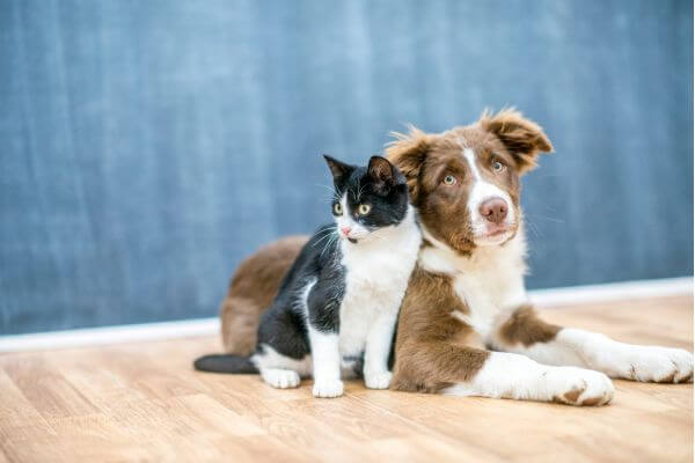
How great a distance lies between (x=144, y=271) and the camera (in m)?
3.20

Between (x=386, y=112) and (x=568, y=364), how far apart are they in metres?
1.71

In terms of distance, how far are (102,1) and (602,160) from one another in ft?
7.95

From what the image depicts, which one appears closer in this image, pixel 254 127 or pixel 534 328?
pixel 534 328

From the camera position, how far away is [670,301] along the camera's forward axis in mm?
3463

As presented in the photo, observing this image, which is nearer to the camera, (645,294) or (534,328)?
(534,328)

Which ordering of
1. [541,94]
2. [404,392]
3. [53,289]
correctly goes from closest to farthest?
1. [404,392]
2. [53,289]
3. [541,94]

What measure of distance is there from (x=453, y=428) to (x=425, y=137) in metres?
0.88

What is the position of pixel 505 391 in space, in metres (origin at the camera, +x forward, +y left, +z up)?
(1.86, -0.38, -0.38)

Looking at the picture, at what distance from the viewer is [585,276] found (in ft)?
12.5

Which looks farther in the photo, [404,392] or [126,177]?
[126,177]

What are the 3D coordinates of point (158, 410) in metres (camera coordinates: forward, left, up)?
(1.96, 0.48, -0.45)

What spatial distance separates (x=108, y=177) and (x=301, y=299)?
4.51 feet

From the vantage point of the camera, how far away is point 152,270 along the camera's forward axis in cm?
321

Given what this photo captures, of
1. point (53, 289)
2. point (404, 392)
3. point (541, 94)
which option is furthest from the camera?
point (541, 94)

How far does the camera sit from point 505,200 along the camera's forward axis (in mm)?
1979

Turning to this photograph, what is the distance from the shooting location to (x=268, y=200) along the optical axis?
335cm

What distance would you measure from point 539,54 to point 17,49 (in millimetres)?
2325

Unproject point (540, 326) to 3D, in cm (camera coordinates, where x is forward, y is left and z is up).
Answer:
(221, -55, -27)

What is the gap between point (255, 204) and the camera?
3.34 metres

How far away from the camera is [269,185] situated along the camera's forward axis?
335 cm

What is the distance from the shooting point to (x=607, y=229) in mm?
3850

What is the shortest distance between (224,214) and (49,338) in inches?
33.6
